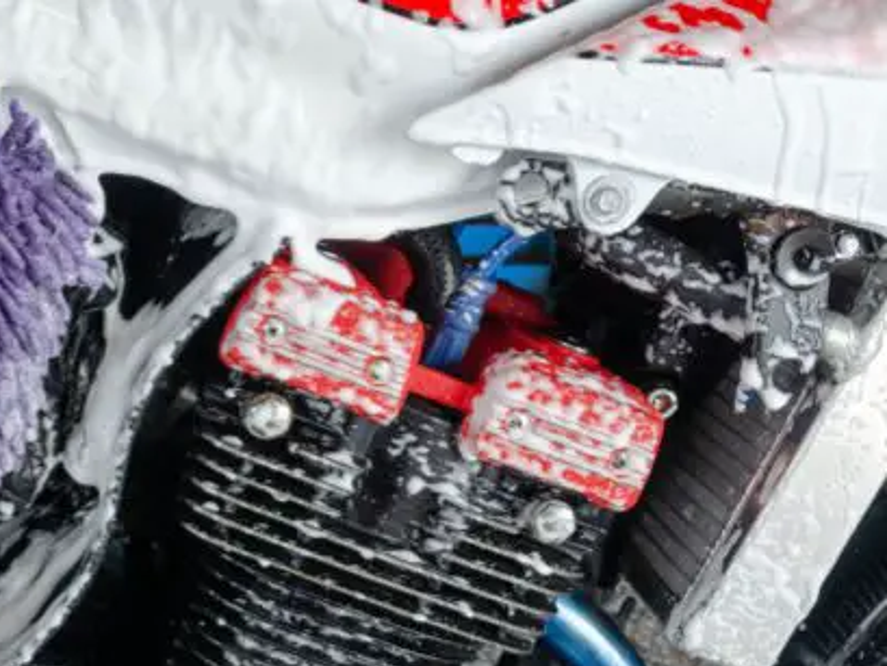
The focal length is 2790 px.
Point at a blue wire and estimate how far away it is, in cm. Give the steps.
Location: (469, 306)
Endpoints: (434, 367), (512, 235)
Size in pixels = sqrt((512 - 434)**2 + (367 - 235)**2) = 153 px
Physical size ~ 7.9 cm
Distance from the camera = focal length * physical size / size in pixels = 2790 * 7.9 / 153 = 144.1 cm
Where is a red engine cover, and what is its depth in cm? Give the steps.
Location: (564, 424)
Endpoints: (478, 387), (651, 463)
Size in pixels = sqrt((651 - 478)**2 + (463 - 387)**2) = 189 px
Physical size ~ 9.5 cm
Distance from the camera = focal length * physical size / size in pixels = 2790 * 9.5 / 189 = 140.2 cm
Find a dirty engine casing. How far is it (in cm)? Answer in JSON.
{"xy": [382, 515], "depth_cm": 142.8}
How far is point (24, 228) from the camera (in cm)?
132.8
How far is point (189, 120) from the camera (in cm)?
136.1
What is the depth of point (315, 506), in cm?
142.1
